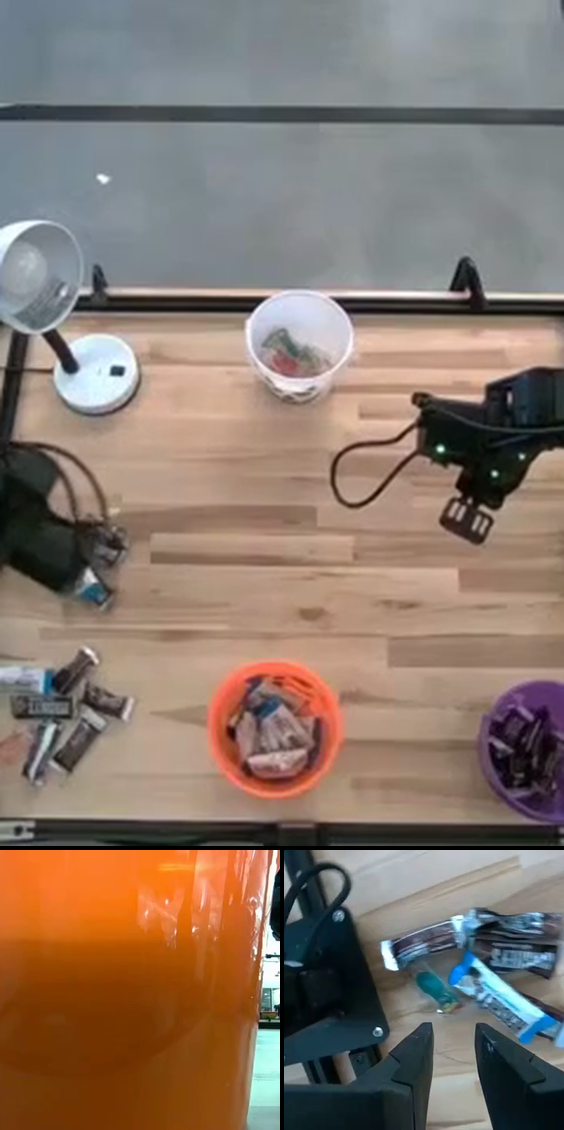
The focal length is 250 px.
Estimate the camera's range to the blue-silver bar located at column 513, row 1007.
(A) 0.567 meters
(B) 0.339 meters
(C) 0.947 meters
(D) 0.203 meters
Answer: (D) 0.203 meters
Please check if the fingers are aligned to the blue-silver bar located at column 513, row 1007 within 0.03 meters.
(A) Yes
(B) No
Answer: (B) No
